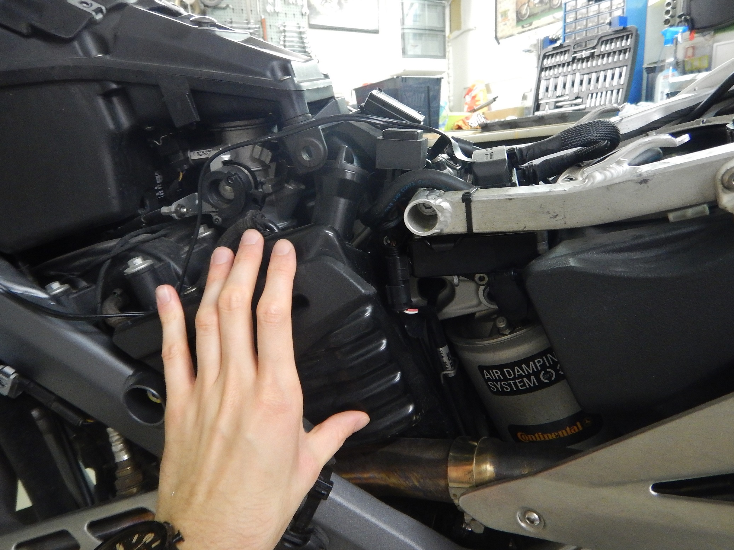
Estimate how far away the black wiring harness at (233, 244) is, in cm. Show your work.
Opposite edges: (195, 285), (274, 222)
True size ≈ 8.5 cm
Size in pixels = √((274 − 195)² + (285 − 222)²) = 101 px
Focal length ≈ 510 px
Distance from the camera = focal length × true size ÷ size in pixels = 510 × 8.5 ÷ 101 = 42.9 cm
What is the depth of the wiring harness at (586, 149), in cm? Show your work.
Opposite edges: (516, 170), (619, 130)
True size ≈ 9.8 cm
Size in pixels = √((619 − 516)² + (170 − 130)²) = 110 px
Distance from the camera = focal length × true size ÷ size in pixels = 510 × 9.8 ÷ 110 = 45.4 cm
